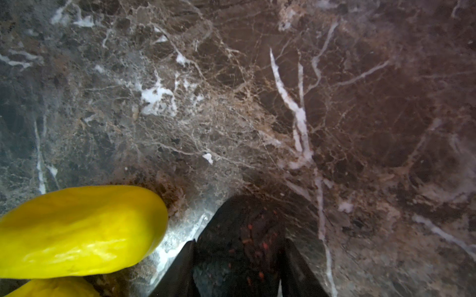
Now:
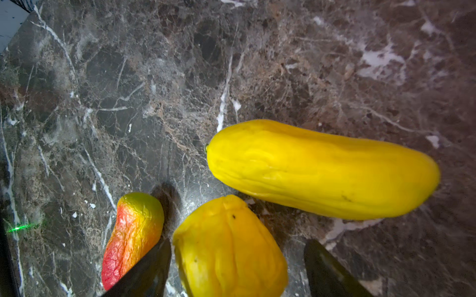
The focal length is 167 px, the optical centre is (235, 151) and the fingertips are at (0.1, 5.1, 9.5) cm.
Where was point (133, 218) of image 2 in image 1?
out of view
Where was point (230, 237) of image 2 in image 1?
out of view
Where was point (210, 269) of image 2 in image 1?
out of view
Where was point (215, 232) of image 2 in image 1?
out of view
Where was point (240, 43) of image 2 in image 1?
[39, 106]
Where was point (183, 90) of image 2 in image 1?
out of view
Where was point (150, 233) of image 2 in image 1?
out of view
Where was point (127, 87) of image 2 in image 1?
out of view
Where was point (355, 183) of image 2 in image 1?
[68, 258]
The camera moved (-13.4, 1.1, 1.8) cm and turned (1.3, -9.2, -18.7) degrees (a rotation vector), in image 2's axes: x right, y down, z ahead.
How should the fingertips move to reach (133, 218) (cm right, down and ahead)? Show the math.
Same point in image 1: out of view, so can't triangulate
Depth ~ 13.7 cm
Right of the camera ~ -8.4 cm
Down from the camera ~ 5.2 cm
Offset = (right, down, depth) - fingertips = (-8.4, 5.2, 13.7) - (0.1, 5.1, 9.5) = (-8.5, 0.1, 4.2) cm
Would closing now pinch that exact spot? no
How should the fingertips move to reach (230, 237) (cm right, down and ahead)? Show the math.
Same point in image 1: out of view, so can't triangulate
Depth ~ 9.2 cm
Right of the camera ~ -0.3 cm
Down from the camera ~ 4.4 cm
Offset = (right, down, depth) - fingertips = (-0.3, 4.4, 9.2) - (0.1, 5.1, 9.5) = (-0.4, -0.7, -0.3) cm
Would closing now pinch that exact spot? yes
